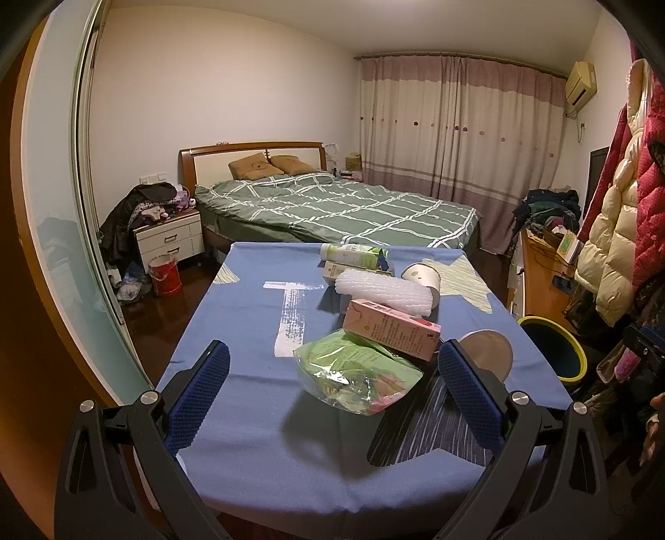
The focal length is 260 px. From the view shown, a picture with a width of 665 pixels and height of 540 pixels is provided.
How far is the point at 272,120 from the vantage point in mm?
2493

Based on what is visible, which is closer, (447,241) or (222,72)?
(447,241)

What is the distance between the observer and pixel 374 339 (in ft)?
1.029

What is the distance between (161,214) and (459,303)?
2.014 meters

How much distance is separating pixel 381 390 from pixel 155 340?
157.8 cm

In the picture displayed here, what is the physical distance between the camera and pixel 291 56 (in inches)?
88.30

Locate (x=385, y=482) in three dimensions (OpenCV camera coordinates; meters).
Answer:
(0.056, 0.209, 0.189)

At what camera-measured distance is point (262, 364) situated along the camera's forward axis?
32.8 centimetres

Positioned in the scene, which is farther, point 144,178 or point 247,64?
point 247,64

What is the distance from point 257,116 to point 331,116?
1208mm

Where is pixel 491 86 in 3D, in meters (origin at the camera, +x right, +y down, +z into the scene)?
(1.960, -2.275, 1.998)

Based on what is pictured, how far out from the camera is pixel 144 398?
0.061 meters

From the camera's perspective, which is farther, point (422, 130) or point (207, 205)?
point (422, 130)

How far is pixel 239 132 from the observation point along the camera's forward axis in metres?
2.266

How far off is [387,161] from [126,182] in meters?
3.196

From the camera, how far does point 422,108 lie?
8.881 feet

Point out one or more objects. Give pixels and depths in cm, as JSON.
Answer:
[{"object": "pink carton", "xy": [393, 335], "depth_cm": 30.3}, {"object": "white foam roll", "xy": [385, 297], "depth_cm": 36.1}, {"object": "bed", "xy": [341, 208], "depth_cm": 177.5}, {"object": "green plastic bag", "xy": [358, 374], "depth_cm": 24.1}, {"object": "desk", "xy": [249, 416], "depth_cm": 25.5}, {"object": "green-and-white bottle", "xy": [353, 254], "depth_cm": 55.9}]

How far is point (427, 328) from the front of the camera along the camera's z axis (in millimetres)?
287
